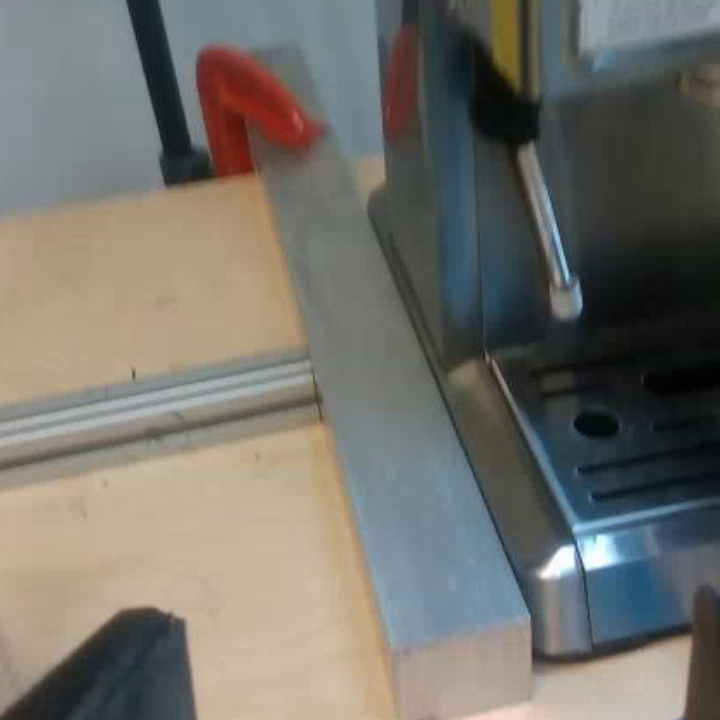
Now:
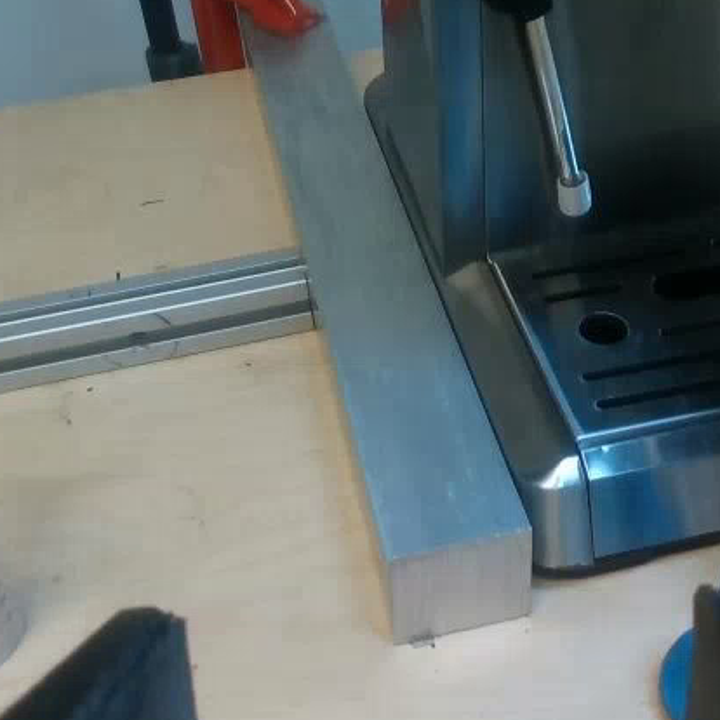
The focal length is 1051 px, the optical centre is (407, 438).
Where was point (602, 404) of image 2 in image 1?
[597, 496]
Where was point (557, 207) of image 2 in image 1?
[551, 309]
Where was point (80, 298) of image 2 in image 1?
[97, 396]
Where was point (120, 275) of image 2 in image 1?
[136, 373]
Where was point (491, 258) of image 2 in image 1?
[489, 356]
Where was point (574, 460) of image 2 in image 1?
[571, 549]
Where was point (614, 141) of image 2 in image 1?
[603, 247]
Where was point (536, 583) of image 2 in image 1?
[536, 669]
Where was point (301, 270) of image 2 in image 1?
[308, 367]
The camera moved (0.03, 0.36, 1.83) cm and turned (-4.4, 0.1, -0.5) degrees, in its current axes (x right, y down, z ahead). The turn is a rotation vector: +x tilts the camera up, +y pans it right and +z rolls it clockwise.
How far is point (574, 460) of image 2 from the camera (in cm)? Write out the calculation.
In image 1: (571, 549)
Lens distortion: small
Without the rotation = (571, 549) rotated by (4.4, -0.1, 0.5) degrees = (568, 469)
Shift in y = 469 − 460 = 9 px, too small to triangulate
Estimated depth ≈ 36.2 cm
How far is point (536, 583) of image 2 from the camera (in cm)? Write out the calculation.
In image 1: (536, 669)
Lens distortion: small
Without the rotation = (536, 669) rotated by (4.4, -0.1, 0.5) degrees = (531, 587)
Shift in x = 531 − 536 = -5 px, too small to triangulate
Estimated depth ≈ 39.5 cm
